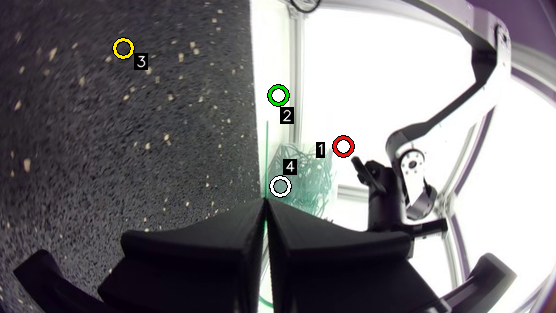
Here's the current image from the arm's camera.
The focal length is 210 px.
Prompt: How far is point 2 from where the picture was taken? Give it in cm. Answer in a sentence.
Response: In camera coordinates, point 2 has a depth of 53.5 cm.

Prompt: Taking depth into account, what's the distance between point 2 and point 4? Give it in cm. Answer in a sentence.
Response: Measured in 3D, the distance from point 2 to point 4 is 24.3 cm.

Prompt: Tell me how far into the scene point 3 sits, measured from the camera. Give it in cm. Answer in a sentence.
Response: Relative to the camera, point 3 sits at a depth of 8.8 cm.

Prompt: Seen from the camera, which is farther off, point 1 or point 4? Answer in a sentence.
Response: Of point 1 and point 4, the more distant from the viewpoint is point 1.

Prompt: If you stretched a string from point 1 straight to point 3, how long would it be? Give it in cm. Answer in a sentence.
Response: From point 1 to point 3 it is 76.6 cm.

